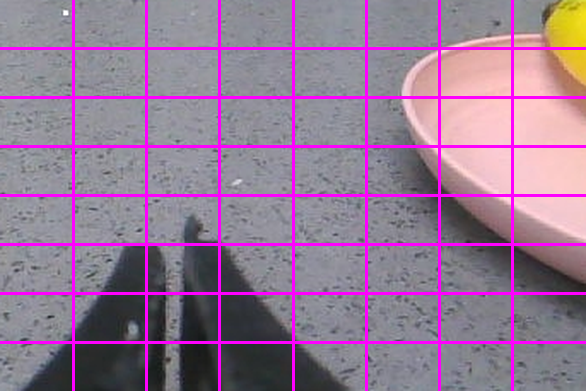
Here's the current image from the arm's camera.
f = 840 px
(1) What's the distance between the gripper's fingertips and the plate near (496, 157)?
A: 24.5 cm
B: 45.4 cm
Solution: A
